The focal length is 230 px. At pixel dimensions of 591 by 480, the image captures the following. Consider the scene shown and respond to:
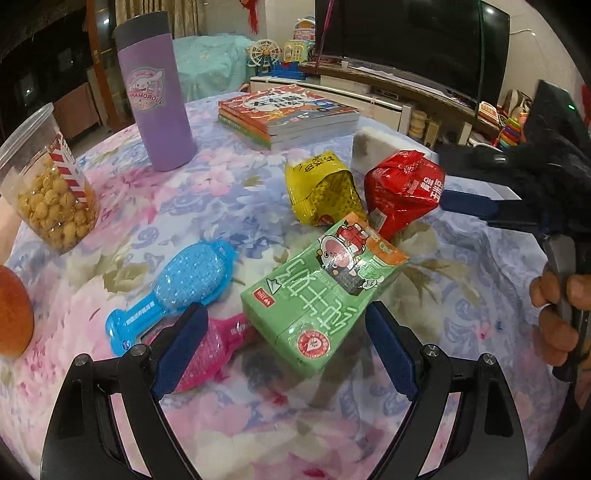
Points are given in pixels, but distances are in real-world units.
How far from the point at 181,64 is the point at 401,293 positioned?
1921 millimetres

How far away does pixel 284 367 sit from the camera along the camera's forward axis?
10.7 centimetres

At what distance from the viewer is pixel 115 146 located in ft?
1.013

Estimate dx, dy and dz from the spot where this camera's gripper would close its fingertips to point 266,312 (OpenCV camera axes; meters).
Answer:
(-0.007, -0.007, -0.040)

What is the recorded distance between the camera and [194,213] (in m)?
0.187

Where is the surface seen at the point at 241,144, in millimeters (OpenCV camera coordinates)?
(-53, -120, 258)

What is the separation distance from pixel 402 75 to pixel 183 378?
1518 mm

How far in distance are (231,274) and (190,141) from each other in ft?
0.639

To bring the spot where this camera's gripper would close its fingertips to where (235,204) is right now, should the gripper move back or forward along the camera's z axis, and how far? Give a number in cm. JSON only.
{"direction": "forward", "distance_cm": 6.4}

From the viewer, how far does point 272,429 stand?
8.8 centimetres

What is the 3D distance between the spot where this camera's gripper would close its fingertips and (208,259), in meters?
0.053

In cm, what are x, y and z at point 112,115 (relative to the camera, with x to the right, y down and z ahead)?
(-177.2, -131.3, 155.5)

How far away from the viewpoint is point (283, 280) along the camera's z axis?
0.331 ft

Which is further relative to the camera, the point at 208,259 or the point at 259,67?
the point at 259,67

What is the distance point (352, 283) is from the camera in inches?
4.20

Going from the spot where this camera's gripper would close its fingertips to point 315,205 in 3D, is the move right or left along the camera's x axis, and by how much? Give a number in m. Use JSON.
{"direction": "right", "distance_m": 0.019}

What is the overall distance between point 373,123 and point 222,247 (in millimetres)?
324

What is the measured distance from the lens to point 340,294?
0.334ft

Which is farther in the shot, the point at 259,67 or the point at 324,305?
the point at 259,67

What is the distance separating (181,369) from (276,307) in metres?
0.049

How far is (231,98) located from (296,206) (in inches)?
11.57

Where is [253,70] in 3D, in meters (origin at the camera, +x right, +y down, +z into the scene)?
(-0.243, -1.336, 1.382)

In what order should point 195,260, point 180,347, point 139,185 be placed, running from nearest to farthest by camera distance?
point 180,347 → point 195,260 → point 139,185

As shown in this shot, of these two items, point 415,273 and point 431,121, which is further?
point 431,121

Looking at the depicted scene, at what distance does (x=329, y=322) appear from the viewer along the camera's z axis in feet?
0.304

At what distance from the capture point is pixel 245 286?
13.7cm

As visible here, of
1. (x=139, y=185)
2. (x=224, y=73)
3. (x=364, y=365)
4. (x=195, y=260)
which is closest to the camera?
(x=364, y=365)
